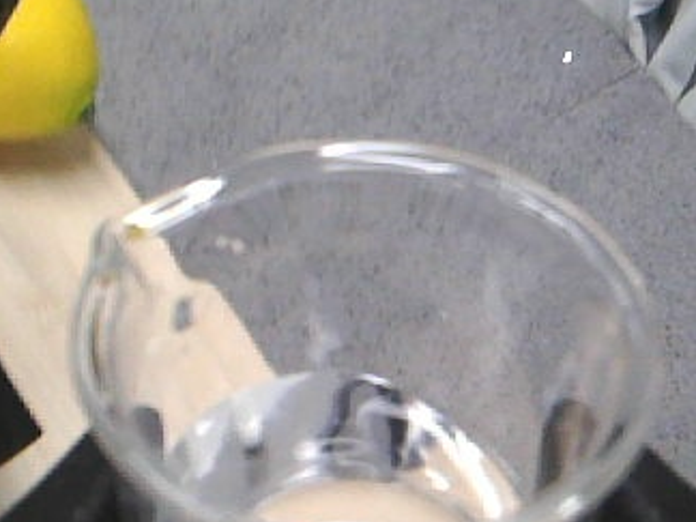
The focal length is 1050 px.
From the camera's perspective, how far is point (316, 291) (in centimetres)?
13.0

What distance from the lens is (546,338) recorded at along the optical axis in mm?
113

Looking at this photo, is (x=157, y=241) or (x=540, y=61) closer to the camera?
(x=157, y=241)

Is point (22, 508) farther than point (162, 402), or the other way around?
point (162, 402)

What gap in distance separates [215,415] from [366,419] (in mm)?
22

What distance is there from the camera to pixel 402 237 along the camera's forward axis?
0.393 feet

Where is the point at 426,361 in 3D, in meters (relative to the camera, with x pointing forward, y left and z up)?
(0.139, -0.010, -0.013)

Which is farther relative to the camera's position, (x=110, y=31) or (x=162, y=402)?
(x=110, y=31)

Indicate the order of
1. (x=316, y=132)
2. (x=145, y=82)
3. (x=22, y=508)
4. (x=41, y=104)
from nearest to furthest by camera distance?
(x=22, y=508)
(x=41, y=104)
(x=145, y=82)
(x=316, y=132)

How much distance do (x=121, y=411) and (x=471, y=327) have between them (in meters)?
0.04

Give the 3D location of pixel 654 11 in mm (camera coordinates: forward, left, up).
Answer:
(560, -165, 134)

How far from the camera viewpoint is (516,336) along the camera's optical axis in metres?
0.12

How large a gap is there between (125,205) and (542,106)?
0.24 m

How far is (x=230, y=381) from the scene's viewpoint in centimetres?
13.7

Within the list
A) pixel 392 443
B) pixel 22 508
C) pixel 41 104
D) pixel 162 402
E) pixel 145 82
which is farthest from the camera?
pixel 145 82

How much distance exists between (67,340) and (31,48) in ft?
0.29

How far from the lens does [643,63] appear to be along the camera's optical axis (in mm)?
574

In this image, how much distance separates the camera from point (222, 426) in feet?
0.46

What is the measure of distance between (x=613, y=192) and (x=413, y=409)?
0.39 metres

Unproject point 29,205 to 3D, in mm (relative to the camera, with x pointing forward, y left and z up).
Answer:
(337, 101, 18)

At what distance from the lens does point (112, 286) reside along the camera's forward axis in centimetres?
10.9

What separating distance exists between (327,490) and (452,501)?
1.7 centimetres

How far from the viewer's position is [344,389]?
146 mm
